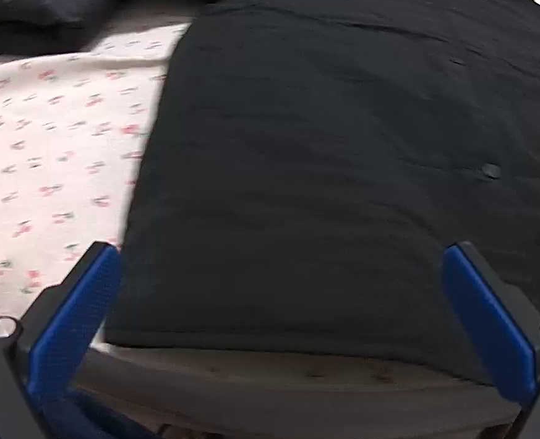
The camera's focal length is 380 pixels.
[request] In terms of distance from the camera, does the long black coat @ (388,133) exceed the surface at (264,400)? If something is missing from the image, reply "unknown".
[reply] yes
